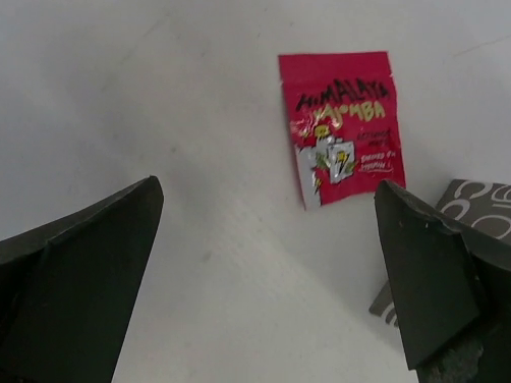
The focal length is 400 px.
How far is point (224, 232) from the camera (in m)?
0.253
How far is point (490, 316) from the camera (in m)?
0.068
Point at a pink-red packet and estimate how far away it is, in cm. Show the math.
Position in the image: (343, 126)
Endpoints: (332, 53), (356, 195)
Apparent size = sqrt((356 - 332)**2 + (195 - 53)**2) = 144 px
Physical size ~ 10.2 cm
Depth = focal length * physical size / apparent size = 400 * 10.2 / 144 = 28.3 cm
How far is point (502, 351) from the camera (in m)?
0.067
